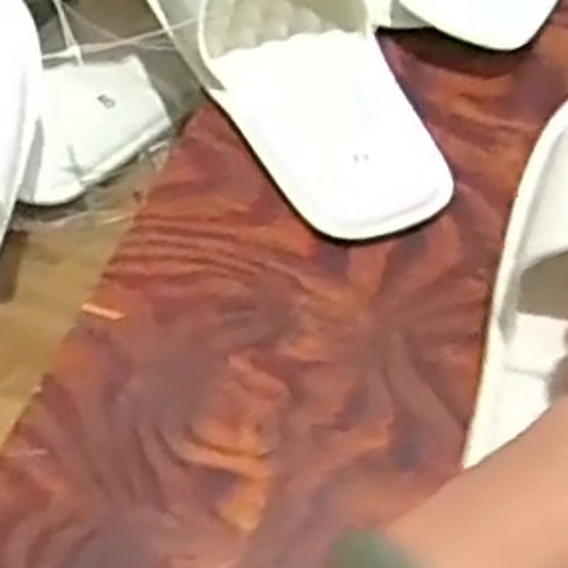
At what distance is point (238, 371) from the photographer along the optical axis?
1.466 ft

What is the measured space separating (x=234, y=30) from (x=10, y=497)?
255 millimetres

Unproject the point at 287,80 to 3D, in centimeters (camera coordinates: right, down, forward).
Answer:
(0.2, -9.8, 53.0)

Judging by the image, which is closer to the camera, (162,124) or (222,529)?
(222,529)

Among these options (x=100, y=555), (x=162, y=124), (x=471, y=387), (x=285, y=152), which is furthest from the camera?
(x=162, y=124)

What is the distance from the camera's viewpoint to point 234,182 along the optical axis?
0.51 metres

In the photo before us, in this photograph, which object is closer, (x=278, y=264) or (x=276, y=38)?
(x=278, y=264)

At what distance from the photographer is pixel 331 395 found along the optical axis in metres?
0.44

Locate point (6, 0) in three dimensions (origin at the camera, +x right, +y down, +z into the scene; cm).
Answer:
(-13.2, -13.5, 52.5)

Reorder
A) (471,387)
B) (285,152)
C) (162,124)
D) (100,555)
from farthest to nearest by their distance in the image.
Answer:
1. (162,124)
2. (285,152)
3. (471,387)
4. (100,555)

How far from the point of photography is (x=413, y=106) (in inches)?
20.86

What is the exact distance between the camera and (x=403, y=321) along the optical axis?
46.6 centimetres

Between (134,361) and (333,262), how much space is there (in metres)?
0.10

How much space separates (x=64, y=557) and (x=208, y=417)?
72 mm

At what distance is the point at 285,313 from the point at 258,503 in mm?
83

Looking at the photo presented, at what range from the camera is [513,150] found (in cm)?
51.4

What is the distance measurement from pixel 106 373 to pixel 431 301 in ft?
0.45

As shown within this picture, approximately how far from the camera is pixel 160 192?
503 millimetres

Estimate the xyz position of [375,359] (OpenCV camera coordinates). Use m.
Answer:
(0.037, 0.030, 0.454)

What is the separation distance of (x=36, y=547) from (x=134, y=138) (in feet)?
0.80

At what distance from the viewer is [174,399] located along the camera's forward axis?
1.433ft

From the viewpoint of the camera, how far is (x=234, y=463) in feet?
1.39

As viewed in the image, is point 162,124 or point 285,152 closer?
point 285,152
